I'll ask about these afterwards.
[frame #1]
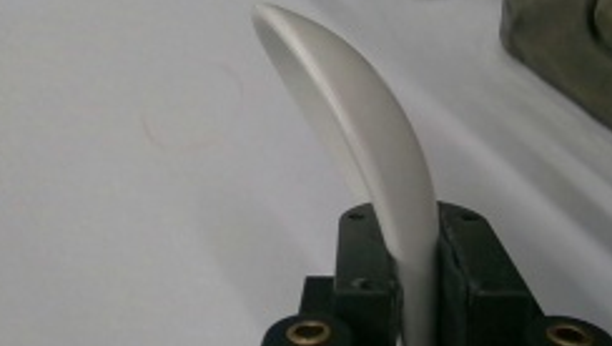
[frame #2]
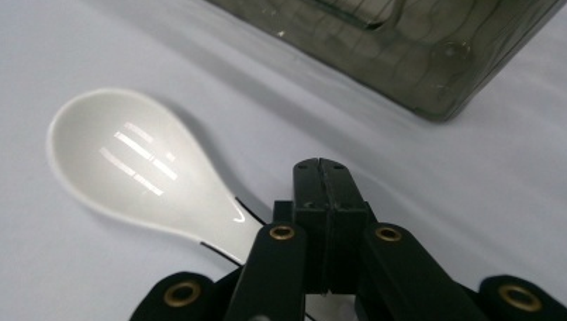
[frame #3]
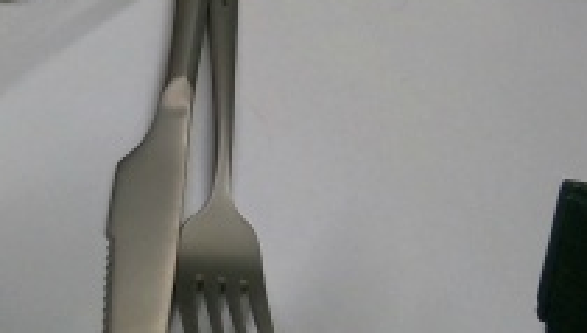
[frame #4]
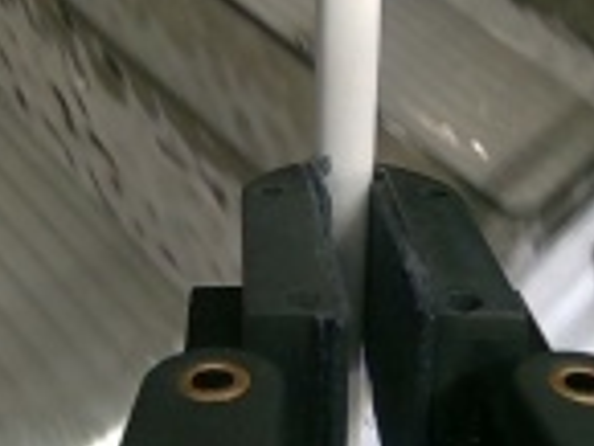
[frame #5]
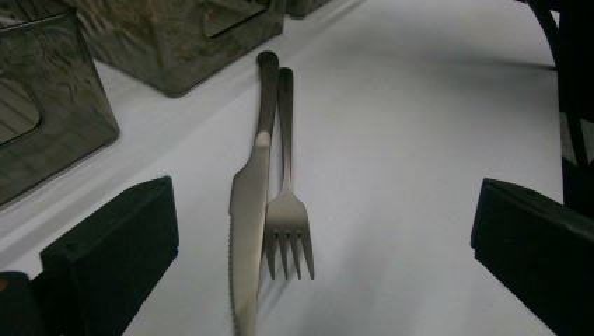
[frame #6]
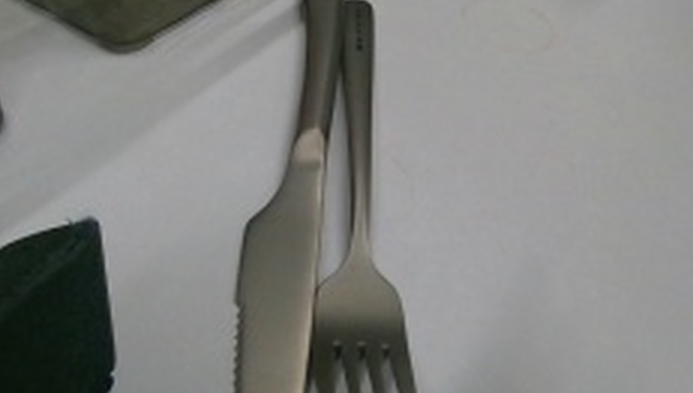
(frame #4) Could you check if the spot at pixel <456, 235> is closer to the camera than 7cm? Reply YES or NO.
NO
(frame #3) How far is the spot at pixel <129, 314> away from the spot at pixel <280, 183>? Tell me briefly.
Just about 6.6cm.
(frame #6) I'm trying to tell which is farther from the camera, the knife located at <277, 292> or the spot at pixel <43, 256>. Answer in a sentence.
The knife located at <277, 292> lies farther out.
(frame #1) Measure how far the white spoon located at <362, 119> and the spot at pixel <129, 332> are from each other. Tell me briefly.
About 11.7cm, straight-line.
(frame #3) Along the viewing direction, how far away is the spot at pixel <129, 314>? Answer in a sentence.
I'd say 14.8cm.
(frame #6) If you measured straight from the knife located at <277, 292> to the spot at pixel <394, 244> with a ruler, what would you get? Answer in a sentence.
It comes to 3.8cm.
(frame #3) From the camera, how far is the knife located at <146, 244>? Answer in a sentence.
The knife located at <146, 244> sits about 16.2cm away.
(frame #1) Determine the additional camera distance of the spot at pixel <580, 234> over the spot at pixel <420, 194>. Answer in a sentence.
The spot at pixel <580, 234> sits 6.0cm further back.
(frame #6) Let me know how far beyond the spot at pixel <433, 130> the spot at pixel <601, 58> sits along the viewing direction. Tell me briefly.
Looks like 4.4cm.
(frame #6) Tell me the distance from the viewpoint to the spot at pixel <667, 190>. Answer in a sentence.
Its depth is about 21.8cm.
